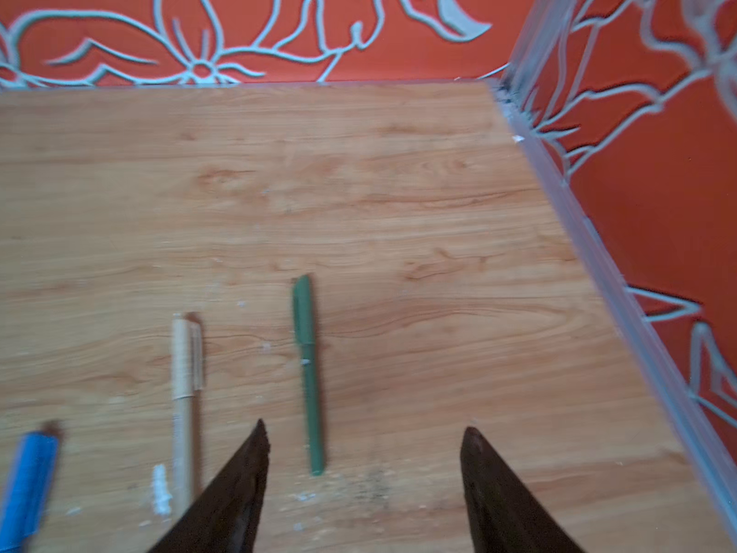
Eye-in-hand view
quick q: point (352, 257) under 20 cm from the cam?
Nope.
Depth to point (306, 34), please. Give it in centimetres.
Approx. 39.3 cm.
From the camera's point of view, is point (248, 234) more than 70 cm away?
Nope.
